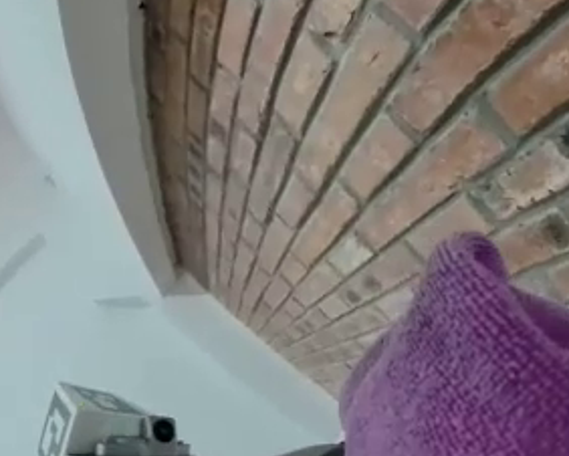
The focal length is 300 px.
Is the spot at (531,142) nearer the camera than the spot at (249,85), or is it the reverse? Tell me briefly.

the spot at (531,142)

nearer the camera? the spot at (281,198) or the spot at (156,105)
Tell me briefly.

Looks like the spot at (281,198).

Depth to the spot at (426,43), please. In mm, please. Tell me briefly.

223 millimeters from the camera.

